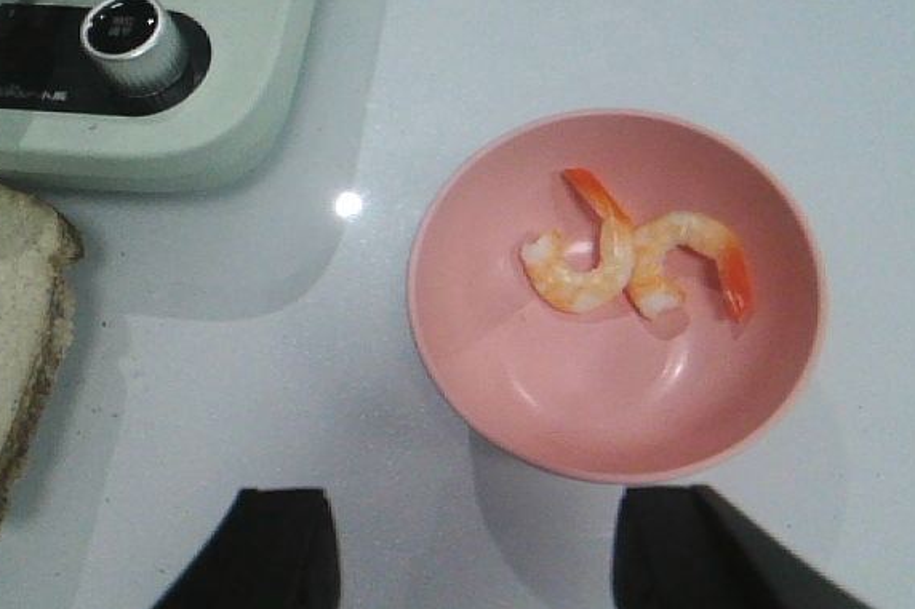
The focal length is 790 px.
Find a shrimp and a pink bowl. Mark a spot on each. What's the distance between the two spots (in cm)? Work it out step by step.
Shrimp: at (570, 290), depth ≈ 30.0 cm
Pink bowl: at (602, 394), depth ≈ 29.3 cm
Offset across the image ≈ 4.1 cm
Depth offset = 30.0 - 29.3 = 0.7 cm
Distance = √(offset across the image² + depth offset²) = √(4.1² + 0.7²) = 4.2 cm
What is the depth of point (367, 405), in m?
0.31
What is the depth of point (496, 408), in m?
0.28
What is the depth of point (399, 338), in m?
0.32
